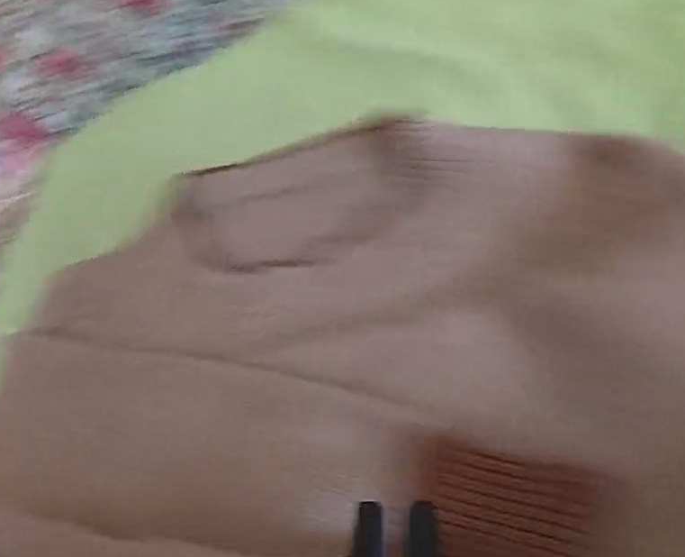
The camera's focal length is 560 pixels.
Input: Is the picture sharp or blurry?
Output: Blurry, as if from motion
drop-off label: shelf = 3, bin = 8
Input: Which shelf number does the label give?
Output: Shelf 3
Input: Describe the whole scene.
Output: A brown long-sleeved top is laid out on a plain yellow-green surface. Part of a floral patterned fabric shows in the top left corner, and two dark gripper tips poke in at the bottom edge.
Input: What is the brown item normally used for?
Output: It is a piece of clothing, worn on the upper body.
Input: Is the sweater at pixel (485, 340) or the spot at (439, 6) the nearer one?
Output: sweater at pixel (485, 340)
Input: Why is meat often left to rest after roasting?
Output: Resting helps the meat hold on to its juices when it is cut.
